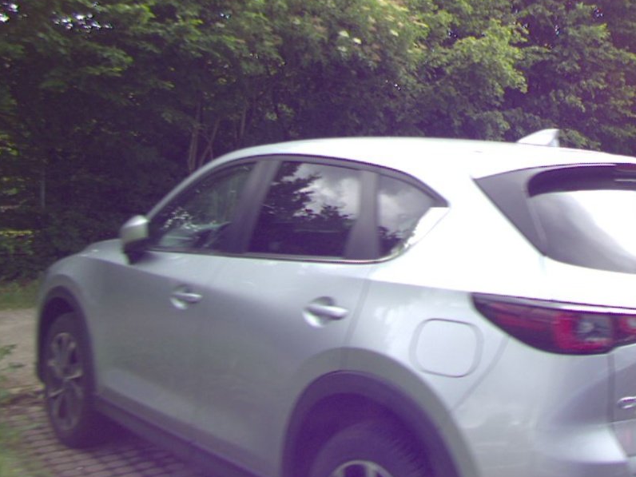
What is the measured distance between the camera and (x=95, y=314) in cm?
431

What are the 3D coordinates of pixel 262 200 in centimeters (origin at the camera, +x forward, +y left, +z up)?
(348, 23, 16)

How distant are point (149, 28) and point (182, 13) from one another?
22.3 inches

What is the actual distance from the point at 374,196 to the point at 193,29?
6721 millimetres

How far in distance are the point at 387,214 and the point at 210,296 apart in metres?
0.96

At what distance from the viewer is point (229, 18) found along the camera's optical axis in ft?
31.5

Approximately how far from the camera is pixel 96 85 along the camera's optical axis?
363 inches

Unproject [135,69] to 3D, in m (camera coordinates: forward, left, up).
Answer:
(9.42, 2.03, 1.86)

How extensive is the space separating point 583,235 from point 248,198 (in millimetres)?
1690

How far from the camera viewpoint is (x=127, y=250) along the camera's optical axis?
13.5 ft

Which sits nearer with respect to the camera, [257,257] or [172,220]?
[257,257]

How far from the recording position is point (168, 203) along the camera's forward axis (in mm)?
4172

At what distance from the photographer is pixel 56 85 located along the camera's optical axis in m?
10.9

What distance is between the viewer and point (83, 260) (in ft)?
14.9

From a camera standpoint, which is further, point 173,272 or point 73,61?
point 73,61

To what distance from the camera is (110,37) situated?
1017 centimetres

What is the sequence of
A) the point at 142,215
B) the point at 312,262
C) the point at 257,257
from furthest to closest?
the point at 142,215, the point at 257,257, the point at 312,262

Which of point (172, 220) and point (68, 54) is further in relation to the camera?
point (68, 54)

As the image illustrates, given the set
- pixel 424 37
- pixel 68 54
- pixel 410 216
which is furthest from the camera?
pixel 424 37

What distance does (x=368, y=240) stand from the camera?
9.28ft

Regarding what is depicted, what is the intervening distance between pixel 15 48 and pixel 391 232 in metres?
7.70

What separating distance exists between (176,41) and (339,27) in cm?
207

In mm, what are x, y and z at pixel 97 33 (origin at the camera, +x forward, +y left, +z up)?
(9260, 2410, 2200)
